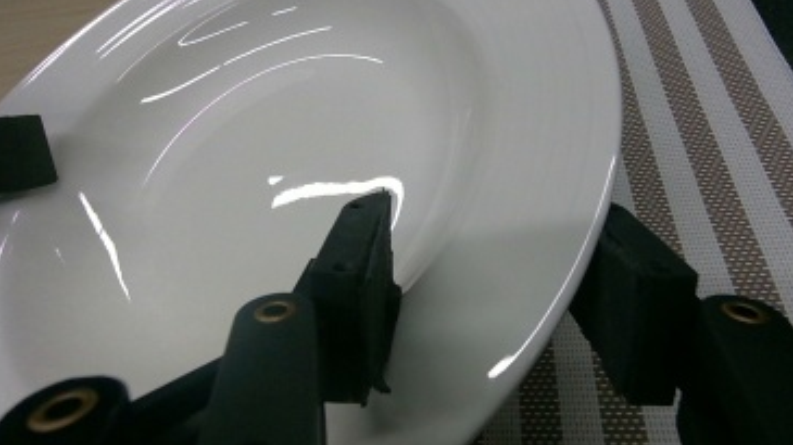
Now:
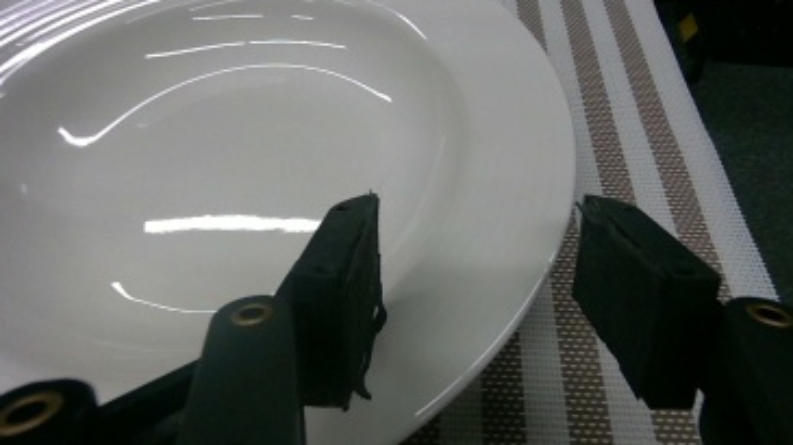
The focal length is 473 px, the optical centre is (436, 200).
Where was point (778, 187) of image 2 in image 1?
out of view
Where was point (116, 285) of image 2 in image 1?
hidden
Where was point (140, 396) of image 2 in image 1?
on the gripper
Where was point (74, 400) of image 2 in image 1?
on the gripper
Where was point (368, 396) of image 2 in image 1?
on the gripper
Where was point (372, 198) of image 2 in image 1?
on the gripper
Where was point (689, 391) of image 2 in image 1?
on the gripper
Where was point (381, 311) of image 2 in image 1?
on the gripper
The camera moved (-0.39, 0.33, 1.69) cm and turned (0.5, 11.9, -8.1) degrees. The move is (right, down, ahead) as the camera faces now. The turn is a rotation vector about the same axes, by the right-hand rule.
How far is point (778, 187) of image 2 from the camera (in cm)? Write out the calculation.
In image 1: out of view, so can't triangulate
Depth ≈ 102.7 cm
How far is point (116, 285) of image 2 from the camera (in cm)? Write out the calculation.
In image 1: hidden, so can't triangulate
Depth ≈ 13.2 cm
